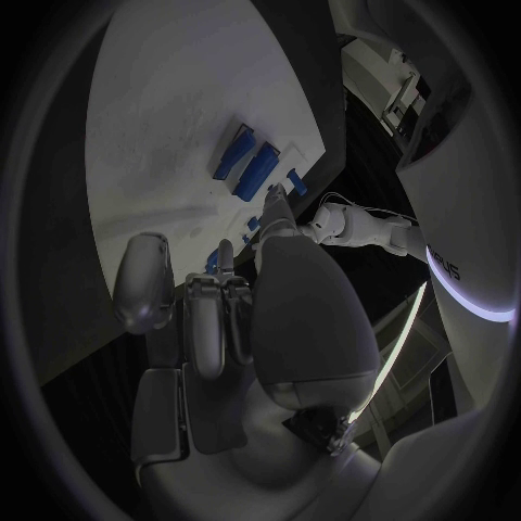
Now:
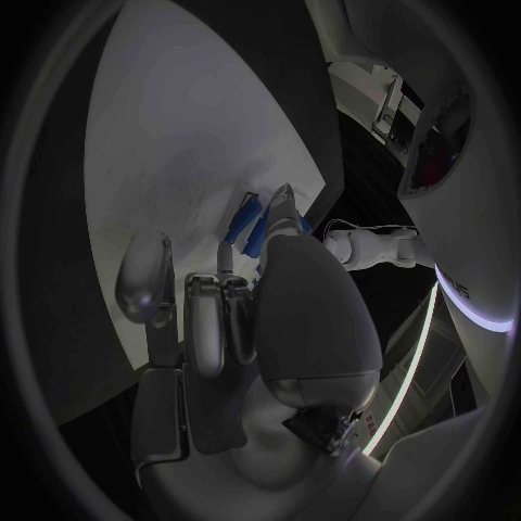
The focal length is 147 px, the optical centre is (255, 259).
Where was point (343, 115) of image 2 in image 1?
[354, 97]
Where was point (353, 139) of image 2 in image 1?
[361, 124]
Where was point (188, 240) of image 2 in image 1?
[179, 167]
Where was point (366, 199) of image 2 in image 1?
[366, 185]
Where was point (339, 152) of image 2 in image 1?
[342, 121]
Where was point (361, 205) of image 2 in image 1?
[361, 190]
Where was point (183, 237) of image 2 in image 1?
[174, 162]
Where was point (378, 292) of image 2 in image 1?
[366, 279]
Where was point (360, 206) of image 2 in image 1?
[360, 191]
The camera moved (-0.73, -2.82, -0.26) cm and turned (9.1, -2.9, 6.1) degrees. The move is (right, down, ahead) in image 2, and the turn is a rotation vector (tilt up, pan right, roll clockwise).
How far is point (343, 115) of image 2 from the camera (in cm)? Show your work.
Match in image 1: (354, 97)
Lens distortion: too large to triangulate
Estimated depth ≈ 92.8 cm
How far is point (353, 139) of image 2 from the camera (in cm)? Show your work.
Match in image 1: (361, 124)
Lens distortion: too large to triangulate
Estimated depth ≈ 92.2 cm
